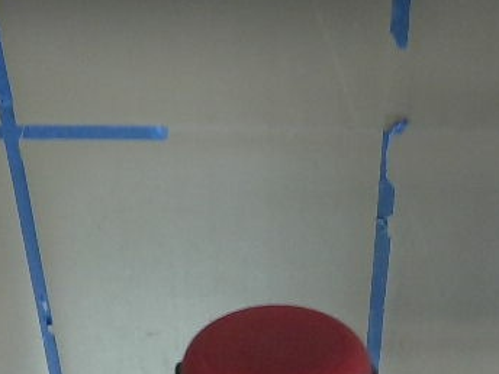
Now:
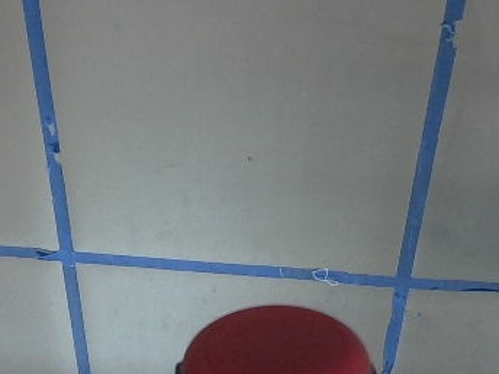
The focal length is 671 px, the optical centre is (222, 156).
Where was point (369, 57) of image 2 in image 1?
[316, 246]
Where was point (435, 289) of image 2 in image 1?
out of view
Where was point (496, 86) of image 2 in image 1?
[429, 267]
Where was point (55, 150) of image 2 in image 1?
[48, 322]
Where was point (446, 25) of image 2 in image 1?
[379, 219]
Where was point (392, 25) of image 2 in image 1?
[333, 221]
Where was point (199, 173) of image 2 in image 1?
[176, 340]
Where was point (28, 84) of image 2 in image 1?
[23, 271]
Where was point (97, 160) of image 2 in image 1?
[86, 331]
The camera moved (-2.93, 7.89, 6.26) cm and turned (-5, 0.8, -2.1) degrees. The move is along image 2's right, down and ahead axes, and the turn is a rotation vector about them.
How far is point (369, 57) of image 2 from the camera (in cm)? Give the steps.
In image 1: (316, 246)
Lens distortion: small
Without the rotation = (316, 246) rotated by (5, -0.8, 2.1) degrees = (303, 190)
Disparity in y = 190 - 57 = 133 px
Pixels from centre = 190 - 156 = 34 px
Depth = (focal length · move down - pixels from centre · move ahead) / disparity = (671 · 7.89 - 34 · 6.26) / 133 = (5294.19 - 212.84) / 133 = 5081.35 / 133 = 38.2 cm
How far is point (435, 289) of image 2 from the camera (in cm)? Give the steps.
In image 1: out of view, so can't triangulate
Depth ≈ 46.1 cm
